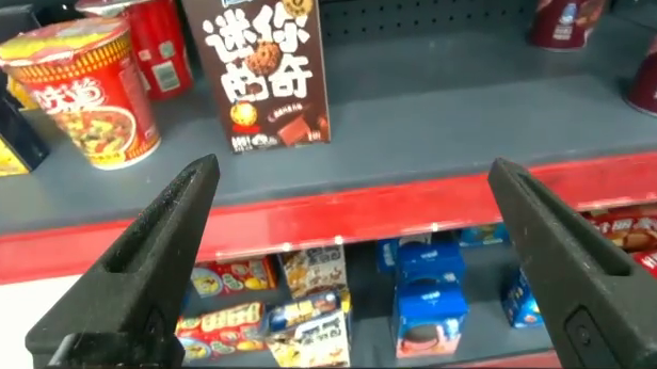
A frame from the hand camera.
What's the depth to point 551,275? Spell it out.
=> four inches
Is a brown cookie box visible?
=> yes
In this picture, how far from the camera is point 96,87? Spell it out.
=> ten inches
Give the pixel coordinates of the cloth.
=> not in the image
